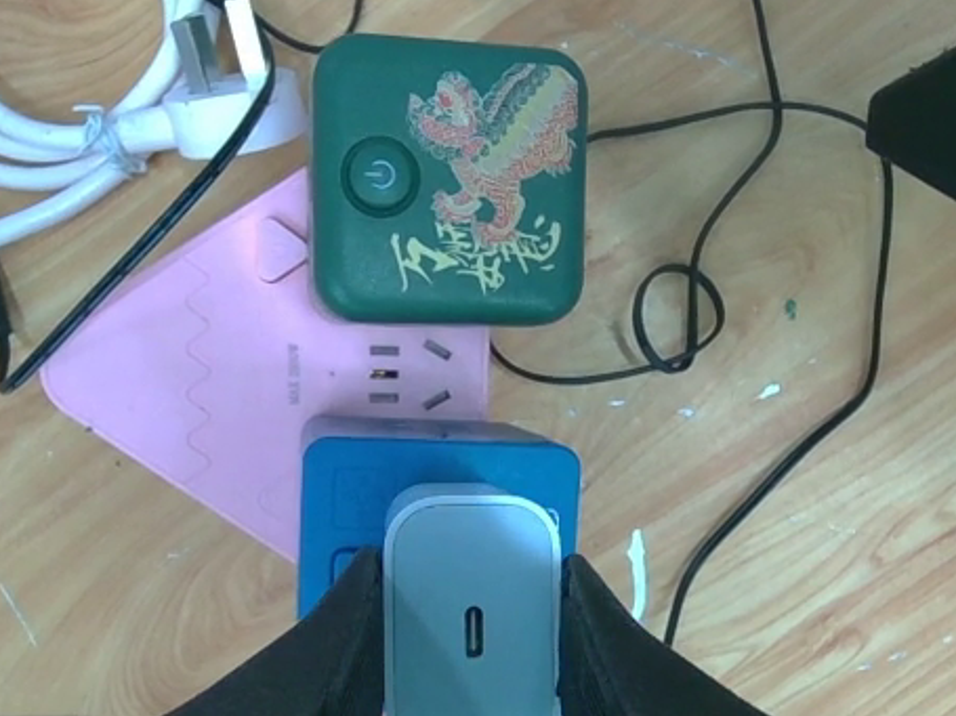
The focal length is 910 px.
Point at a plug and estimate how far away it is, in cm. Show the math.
Position in the image: (211, 95)
Edges: (166, 99), (266, 68)
Span in the image = √((266 - 166)² + (99 - 68)²) = 105 px
Real span ≈ 2.8 cm
Distance from the camera = focal length · real span / span in the image = 910 · 2.8 / 105 = 24.3 cm
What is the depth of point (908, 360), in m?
0.275
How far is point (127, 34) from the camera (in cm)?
26.6
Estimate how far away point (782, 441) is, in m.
0.278
